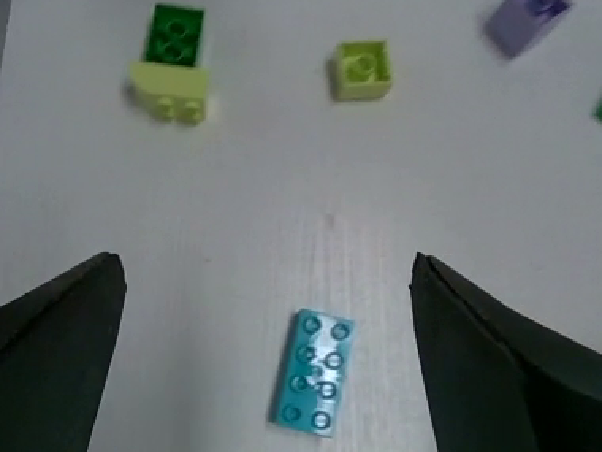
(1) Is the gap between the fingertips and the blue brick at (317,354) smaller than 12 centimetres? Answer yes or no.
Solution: no
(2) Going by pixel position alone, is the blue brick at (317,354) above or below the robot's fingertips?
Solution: below
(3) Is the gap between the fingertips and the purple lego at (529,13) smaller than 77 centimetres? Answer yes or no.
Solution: yes
